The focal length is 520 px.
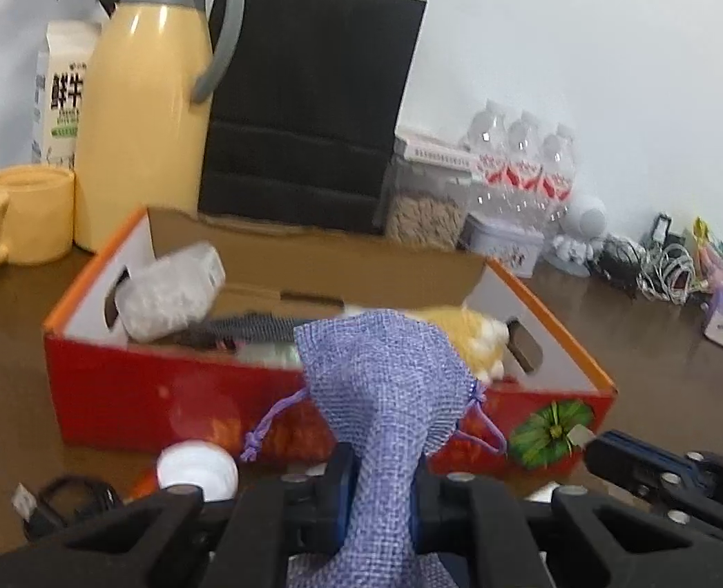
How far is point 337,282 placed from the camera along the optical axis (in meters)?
0.475

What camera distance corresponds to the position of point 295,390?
0.245 m

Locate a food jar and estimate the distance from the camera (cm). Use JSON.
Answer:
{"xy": [427, 205], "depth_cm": 65.3}

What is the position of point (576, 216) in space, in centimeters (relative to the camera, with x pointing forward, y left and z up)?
(77.2, -34.2, 12.8)

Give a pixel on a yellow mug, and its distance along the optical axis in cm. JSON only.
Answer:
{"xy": [23, 215], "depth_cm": 40.1}

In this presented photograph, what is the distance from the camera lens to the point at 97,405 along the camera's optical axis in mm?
234

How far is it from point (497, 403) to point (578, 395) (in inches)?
2.10

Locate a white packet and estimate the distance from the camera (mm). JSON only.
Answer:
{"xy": [172, 291], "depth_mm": 334}

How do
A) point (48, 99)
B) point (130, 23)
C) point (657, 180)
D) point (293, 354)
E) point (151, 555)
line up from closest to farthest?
point (151, 555) → point (293, 354) → point (130, 23) → point (48, 99) → point (657, 180)

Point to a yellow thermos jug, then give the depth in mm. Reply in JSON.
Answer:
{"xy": [141, 108], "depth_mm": 426}

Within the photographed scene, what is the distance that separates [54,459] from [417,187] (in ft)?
1.727

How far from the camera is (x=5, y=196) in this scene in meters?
0.382

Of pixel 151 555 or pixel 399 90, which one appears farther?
pixel 399 90

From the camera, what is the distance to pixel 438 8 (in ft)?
2.173

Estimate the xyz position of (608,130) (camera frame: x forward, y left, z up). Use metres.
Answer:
(0.776, -0.416, 0.285)

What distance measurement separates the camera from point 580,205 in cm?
76.8

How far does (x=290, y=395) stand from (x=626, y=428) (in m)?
0.307

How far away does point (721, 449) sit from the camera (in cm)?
38.6

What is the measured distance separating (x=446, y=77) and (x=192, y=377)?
2.072 ft

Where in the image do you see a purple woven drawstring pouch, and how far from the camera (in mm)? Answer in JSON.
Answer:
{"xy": [382, 377], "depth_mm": 143}

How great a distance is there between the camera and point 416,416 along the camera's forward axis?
130 mm

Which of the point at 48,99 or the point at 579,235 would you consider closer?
the point at 48,99

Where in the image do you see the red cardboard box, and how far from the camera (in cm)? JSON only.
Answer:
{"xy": [161, 390], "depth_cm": 23.4}
